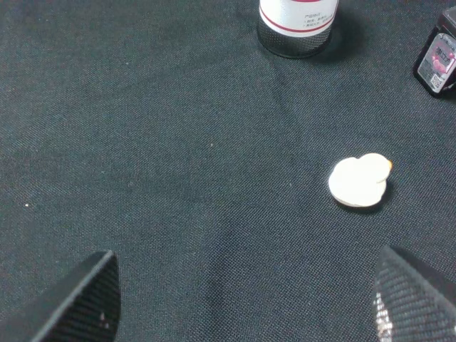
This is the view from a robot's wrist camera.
- Current distance from fingertips to the white duck toy? Reply in plain English.
- Estimated at 10.0 inches.
